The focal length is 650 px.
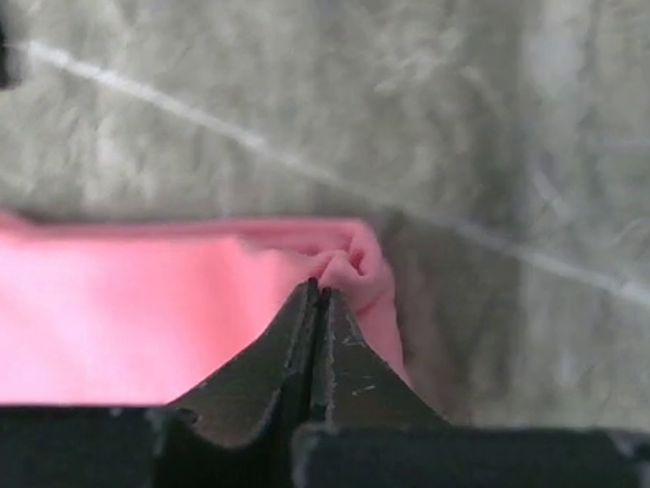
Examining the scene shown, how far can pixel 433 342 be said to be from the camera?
171 mm

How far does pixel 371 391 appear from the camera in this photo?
0.284 feet

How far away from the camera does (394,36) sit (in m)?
0.170

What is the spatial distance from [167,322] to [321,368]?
0.314ft

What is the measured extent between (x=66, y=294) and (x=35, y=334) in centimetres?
2.0

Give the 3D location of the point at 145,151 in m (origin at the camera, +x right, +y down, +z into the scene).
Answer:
(-0.057, -0.029, 0.206)

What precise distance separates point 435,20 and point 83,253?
118 millimetres

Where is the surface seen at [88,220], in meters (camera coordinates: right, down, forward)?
(-0.079, -0.008, 0.217)

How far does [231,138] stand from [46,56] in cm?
7.9

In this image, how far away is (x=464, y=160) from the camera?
16.5 centimetres

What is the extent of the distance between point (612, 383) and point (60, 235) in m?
0.161

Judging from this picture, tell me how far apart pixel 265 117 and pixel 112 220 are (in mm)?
65

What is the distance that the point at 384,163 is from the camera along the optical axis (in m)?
0.174

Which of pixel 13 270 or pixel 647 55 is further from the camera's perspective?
pixel 13 270

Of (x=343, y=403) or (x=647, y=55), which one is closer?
(x=343, y=403)

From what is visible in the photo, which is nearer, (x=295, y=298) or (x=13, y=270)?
(x=295, y=298)

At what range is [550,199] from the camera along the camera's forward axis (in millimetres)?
157

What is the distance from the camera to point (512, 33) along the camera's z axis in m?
0.158

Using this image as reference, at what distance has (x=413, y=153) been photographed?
0.170 m

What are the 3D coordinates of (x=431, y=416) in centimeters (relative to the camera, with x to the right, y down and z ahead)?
(1.3, 2.1, 7.8)

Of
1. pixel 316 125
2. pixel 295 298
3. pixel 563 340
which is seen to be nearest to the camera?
pixel 295 298

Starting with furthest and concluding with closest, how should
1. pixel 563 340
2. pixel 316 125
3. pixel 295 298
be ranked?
1. pixel 316 125
2. pixel 563 340
3. pixel 295 298

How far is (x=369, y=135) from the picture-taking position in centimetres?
17.5
